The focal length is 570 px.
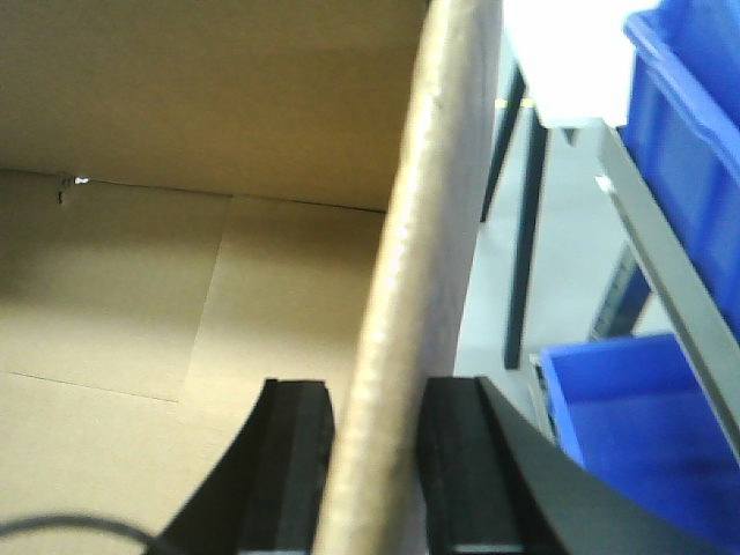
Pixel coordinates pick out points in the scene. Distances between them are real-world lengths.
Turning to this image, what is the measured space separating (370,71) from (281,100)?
43 millimetres

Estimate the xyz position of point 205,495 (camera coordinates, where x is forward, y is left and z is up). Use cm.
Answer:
(7.9, 2.3, -3.3)

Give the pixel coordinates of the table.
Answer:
[567,64]

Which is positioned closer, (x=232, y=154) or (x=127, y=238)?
(x=232, y=154)

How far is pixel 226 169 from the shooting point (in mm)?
298

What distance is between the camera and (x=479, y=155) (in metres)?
0.154

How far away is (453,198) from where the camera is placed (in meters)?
0.114

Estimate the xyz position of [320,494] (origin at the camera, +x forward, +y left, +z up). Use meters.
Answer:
(0.084, 0.007, -0.035)

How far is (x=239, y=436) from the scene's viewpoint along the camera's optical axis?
9.2 cm

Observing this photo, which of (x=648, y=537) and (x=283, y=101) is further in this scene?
(x=283, y=101)

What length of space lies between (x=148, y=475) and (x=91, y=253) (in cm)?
14.1

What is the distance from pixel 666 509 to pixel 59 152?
873mm

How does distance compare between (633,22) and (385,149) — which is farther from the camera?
(633,22)

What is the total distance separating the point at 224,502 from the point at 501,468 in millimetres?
40

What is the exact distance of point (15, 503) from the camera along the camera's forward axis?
0.994 feet

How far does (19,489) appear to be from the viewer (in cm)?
30.8

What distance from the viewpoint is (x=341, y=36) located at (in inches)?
7.28

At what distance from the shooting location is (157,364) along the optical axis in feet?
1.064
